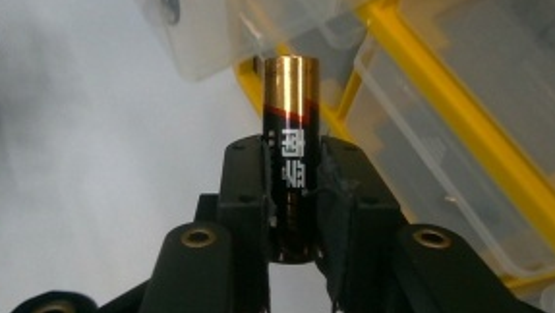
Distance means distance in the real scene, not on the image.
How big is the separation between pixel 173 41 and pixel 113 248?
0.841ft

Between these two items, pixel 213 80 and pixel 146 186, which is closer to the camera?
pixel 146 186

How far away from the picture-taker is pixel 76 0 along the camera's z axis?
454mm

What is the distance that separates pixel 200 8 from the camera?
5.19 inches

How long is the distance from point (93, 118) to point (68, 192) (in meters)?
0.076

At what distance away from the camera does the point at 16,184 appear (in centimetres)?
36.2

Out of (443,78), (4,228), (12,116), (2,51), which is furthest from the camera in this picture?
(2,51)

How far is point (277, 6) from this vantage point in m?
0.151

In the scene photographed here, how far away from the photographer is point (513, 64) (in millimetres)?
141

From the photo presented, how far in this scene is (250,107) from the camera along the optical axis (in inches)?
16.17

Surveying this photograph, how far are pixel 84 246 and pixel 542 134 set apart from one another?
33.1cm

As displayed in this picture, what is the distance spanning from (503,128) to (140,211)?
29.2cm

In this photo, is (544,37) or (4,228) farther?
(4,228)

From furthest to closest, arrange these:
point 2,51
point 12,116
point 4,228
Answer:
point 2,51, point 12,116, point 4,228

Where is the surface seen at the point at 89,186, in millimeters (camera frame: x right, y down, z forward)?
(-168, 27, 366)

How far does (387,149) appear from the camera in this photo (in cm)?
22.9

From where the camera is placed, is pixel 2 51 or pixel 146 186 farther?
pixel 2 51

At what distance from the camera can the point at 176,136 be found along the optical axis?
1.288ft

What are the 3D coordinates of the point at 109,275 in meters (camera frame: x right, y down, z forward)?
(-0.138, 0.097, 0.335)

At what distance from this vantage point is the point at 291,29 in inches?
6.61

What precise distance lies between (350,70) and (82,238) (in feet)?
0.864

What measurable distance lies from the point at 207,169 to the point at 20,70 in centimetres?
22.7

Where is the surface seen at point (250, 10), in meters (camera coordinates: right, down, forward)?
(-0.010, -0.051, 0.145)
